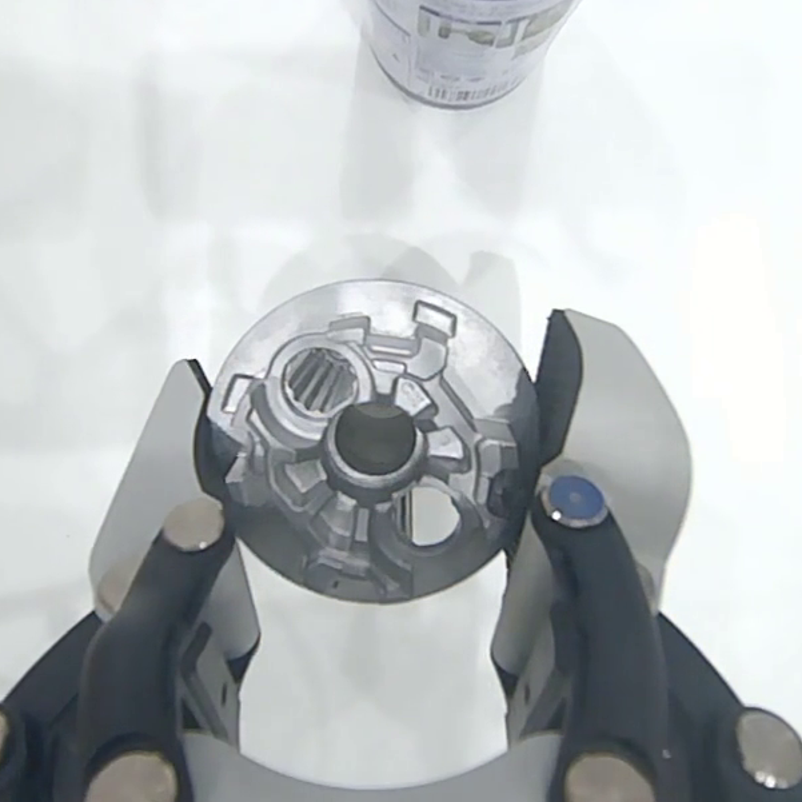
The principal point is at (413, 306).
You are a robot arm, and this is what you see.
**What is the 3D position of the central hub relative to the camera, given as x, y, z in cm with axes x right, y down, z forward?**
(-0.7, 2.2, 10.1)

